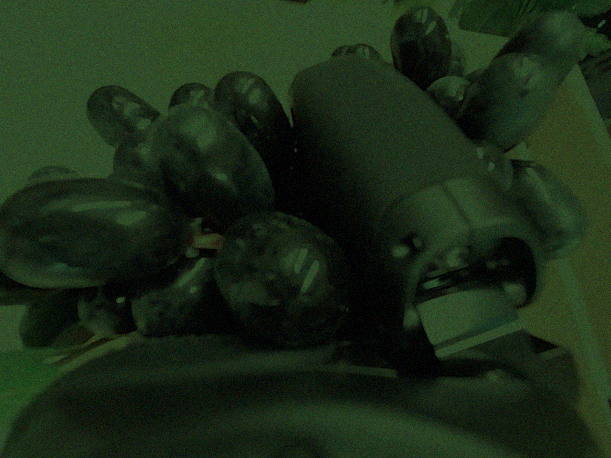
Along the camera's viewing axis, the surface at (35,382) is 0.127 m out.
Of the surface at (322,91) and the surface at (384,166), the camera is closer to the surface at (384,166).
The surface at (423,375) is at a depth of 0.053 m.
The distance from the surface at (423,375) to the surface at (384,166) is 0.038 m.
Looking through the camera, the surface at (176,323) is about 0.070 m away.
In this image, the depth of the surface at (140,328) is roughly 0.072 m.
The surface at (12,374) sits 0.128 m from the camera.
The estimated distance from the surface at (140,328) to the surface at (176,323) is 0.009 m.
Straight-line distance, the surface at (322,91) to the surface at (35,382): 0.151 m.
